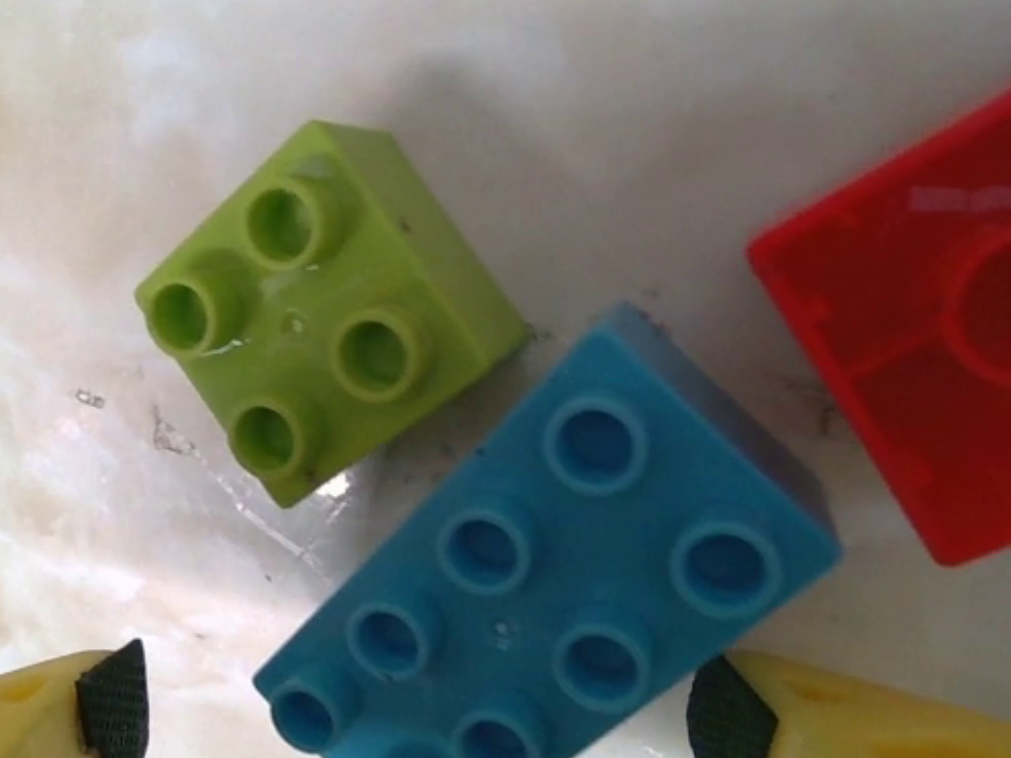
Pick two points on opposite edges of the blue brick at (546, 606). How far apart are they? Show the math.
True size ≈ 2.9 cm
Edges: (434, 494), (643, 704)
Apparent size = √((643 - 434)² + (704 - 494)²) = 296 px
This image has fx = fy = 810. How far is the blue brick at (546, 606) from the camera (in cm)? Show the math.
Depth = focal length · true size / apparent size = 810 · 2.9 / 296 = 7.9 cm
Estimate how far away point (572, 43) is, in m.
0.088
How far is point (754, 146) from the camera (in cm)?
8.4
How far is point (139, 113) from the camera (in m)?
0.110
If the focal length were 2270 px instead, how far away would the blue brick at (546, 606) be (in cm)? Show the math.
Depth = focal length · true size / apparent size = 2270 · 2.9 / 296 = 22.2 cm
